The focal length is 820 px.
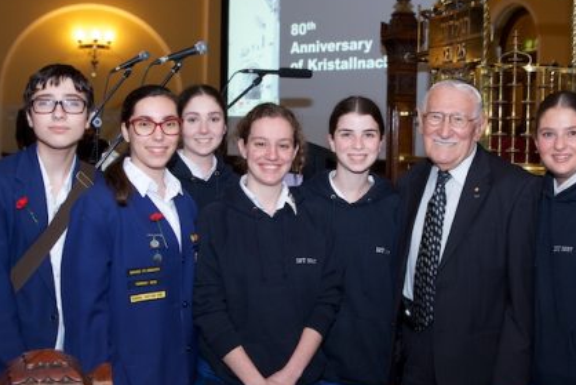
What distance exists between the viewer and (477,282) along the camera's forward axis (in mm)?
2513

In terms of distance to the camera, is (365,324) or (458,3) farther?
(458,3)

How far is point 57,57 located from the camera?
37.4ft

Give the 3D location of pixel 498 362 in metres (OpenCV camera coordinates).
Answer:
(0.64, 0.51, 2.49)

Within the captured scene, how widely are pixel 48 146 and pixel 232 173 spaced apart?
98 centimetres

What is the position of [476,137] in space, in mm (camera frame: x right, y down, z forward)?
(611, -179, 2666)

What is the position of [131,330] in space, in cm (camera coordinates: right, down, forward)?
(-47, 41, 248)

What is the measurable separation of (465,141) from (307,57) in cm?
500

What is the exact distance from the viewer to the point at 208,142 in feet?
10.7

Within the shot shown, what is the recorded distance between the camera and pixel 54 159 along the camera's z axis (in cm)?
258

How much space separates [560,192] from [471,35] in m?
1.76

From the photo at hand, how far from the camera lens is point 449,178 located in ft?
8.73

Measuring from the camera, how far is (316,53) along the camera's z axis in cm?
744

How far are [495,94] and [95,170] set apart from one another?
3.37m

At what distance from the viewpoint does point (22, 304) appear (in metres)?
2.47

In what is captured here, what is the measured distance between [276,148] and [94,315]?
761 mm

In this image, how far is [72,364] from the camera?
112cm

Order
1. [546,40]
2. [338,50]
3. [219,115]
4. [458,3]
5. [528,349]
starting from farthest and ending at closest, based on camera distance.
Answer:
[546,40], [338,50], [458,3], [219,115], [528,349]

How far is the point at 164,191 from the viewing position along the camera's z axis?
2676mm

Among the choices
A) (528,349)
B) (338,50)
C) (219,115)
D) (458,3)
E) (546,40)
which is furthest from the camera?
(546,40)

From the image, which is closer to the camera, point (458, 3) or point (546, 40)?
point (458, 3)

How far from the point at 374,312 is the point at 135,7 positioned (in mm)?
9658

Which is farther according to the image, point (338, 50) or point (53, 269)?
point (338, 50)
